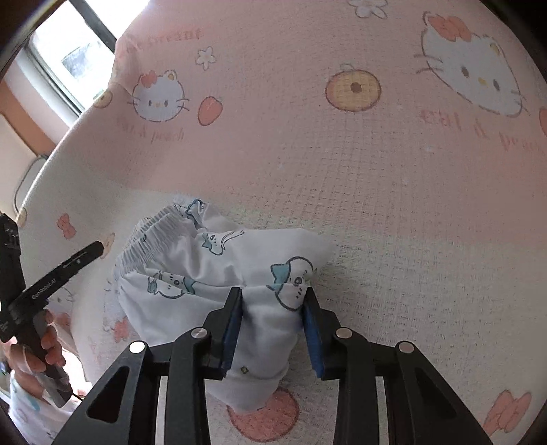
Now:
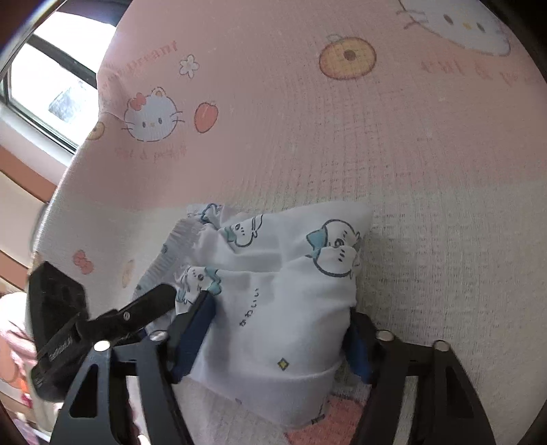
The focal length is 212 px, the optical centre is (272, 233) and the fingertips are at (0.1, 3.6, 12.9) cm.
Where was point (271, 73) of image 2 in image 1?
[280, 86]
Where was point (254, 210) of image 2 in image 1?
[233, 215]
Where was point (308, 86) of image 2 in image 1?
[310, 108]
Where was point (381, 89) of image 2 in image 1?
[375, 128]
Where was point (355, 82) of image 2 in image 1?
[353, 115]
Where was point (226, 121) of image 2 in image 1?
[228, 120]
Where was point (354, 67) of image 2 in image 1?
[356, 100]
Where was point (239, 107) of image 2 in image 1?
[243, 111]
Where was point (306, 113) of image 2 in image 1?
[301, 134]
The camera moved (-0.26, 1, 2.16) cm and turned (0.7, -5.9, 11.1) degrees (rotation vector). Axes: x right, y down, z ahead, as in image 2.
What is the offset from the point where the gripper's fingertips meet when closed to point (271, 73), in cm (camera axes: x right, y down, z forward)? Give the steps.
Same point in image 1: (280, 86)
Lens distortion: too large to triangulate
Estimated depth ≈ 20.5 cm
Right of the camera ≈ -0.1 cm
Down from the camera ≈ -19.7 cm
From the fingertips = (right, down, depth) − fingertips = (-0.1, -19.7, 20.5) − (0.1, 3.6, 12.9) = (-0.2, -23.3, 7.6) cm
Between the fingers? no
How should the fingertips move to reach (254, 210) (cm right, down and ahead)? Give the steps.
Same point in image 1: (233, 215)
Lens distortion: small
Without the rotation = (233, 215) rotated by (-0.7, 5.9, -11.1) degrees = (253, 223)
Parallax in y = 223 − 210 = 13 px
Pixels from centre = 223 − 233 = -10 px
Depth = (focal length × move down − pixels from centre × move ahead) ÷ parallax = (212 × 1 − (-10) × 2.16) ÷ 13 = (212 − (-21.6)) ÷ 13 = 233.6 ÷ 13 = 18.0 cm
Right of the camera = (x − centre x) × depth ÷ focal length = (254 − 272) × 18.0 ÷ 212 = -1.5 cm
Down from the camera = (y − centre y) × depth ÷ focal length = (210 − 233) × 18.0 ÷ 212 = -2.0 cm
From the fingertips = (right, down, depth) − fingertips = (-1.5, -2.0, 18.0) − (0.1, 3.6, 12.9) = (-1.6, -5.6, 5.1) cm
Between the fingers? no
